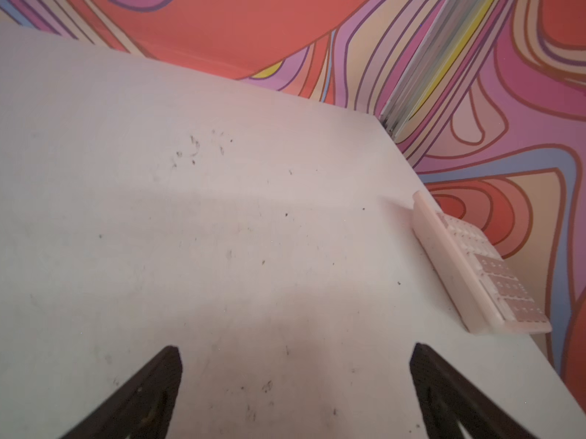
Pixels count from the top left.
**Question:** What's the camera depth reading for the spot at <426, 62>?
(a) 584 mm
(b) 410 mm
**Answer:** b

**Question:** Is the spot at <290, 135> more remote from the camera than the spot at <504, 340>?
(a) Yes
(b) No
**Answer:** a

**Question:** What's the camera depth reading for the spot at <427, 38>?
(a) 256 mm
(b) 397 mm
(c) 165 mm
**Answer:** b

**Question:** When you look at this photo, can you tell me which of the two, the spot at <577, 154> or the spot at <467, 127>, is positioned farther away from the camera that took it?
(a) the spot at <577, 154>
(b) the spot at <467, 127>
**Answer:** b

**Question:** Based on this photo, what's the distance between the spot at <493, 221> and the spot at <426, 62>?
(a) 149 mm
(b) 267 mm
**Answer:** b

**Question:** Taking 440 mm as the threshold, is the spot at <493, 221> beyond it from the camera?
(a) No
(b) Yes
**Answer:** a

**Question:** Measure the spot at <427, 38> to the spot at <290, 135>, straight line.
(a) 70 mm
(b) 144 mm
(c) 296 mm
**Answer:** c

